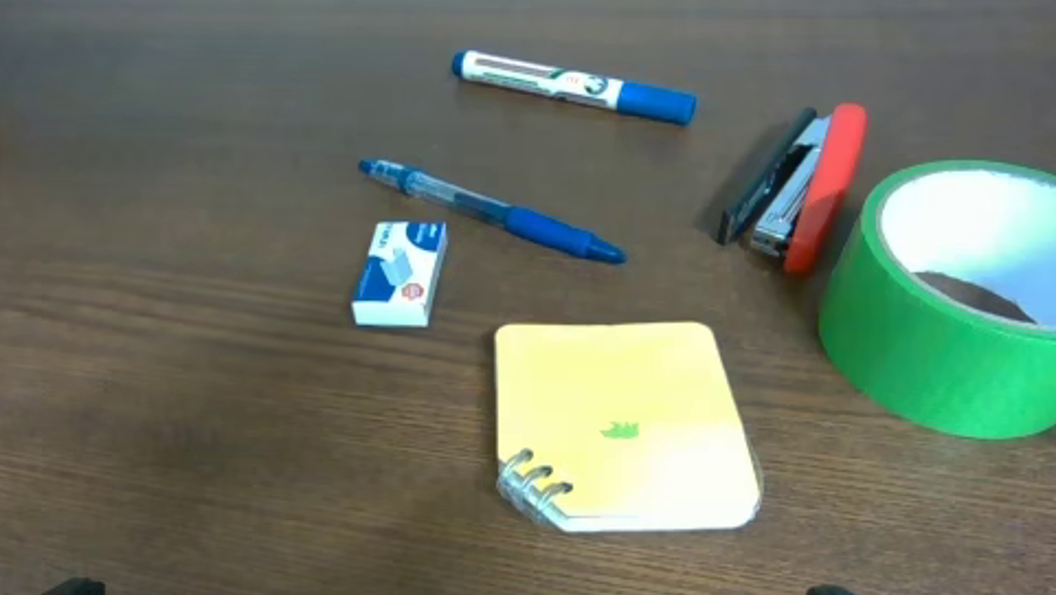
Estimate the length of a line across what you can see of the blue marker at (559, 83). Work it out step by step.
True size ≈ 14.1 cm
Opposite edges: (452, 62), (694, 110)
Size in pixels = √((694 − 452)² + (110 − 62)²) = 247 px
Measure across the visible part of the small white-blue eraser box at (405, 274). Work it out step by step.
True size ≈ 3.1 cm
Opposite edges: (366, 265), (436, 281)
Size in pixels = √((436 − 366)² + (281 − 265)²) = 72 px
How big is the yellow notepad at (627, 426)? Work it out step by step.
True size ≈ 8.0 cm
Opposite edges: (500, 429), (741, 425)
Size in pixels = √((741 − 500)² + (429 − 425)²) = 241 px
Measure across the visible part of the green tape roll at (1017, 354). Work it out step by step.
True size ≈ 9.9 cm
Opposite edges: (936, 427), (1055, 175)
Size in pixels = √((1055 − 936)² + (427 − 175)²) = 279 px
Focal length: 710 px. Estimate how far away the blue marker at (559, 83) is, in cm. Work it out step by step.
Depth = focal length × true size ÷ size in pixels = 710 × 14.1 ÷ 247 = 40.5 cm
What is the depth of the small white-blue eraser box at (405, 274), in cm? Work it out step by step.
Depth = focal length × true size ÷ size in pixels = 710 × 3.1 ÷ 72 = 30.6 cm
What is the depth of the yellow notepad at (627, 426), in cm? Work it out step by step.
Depth = focal length × true size ÷ size in pixels = 710 × 8.0 ÷ 241 = 23.6 cm
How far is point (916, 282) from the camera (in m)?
0.223
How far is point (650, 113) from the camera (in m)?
0.373
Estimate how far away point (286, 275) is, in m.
0.322
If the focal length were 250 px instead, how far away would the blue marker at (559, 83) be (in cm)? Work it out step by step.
Depth = focal length × true size ÷ size in pixels = 250 × 14.1 ÷ 247 = 14.3 cm
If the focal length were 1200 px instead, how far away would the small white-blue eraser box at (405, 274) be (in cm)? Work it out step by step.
Depth = focal length × true size ÷ size in pixels = 1200 × 3.1 ÷ 72 = 51.7 cm
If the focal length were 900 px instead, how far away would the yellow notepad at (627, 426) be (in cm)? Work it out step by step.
Depth = focal length × true size ÷ size in pixels = 900 × 8.0 ÷ 241 = 29.9 cm
